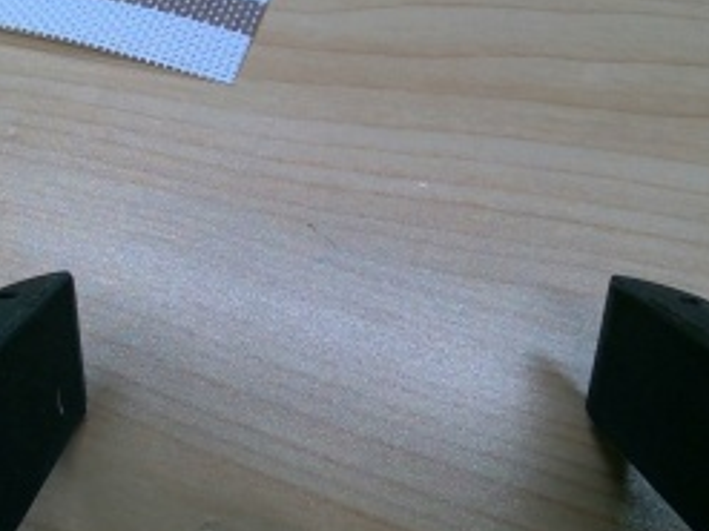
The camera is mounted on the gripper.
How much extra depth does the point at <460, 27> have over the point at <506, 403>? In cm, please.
4.2
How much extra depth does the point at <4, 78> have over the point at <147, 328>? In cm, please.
2.3
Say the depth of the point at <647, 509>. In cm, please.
10.0
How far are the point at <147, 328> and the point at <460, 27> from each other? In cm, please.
9.9
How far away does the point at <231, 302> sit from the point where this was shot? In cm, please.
10.9
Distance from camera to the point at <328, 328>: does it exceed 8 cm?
yes
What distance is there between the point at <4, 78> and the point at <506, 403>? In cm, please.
12.1
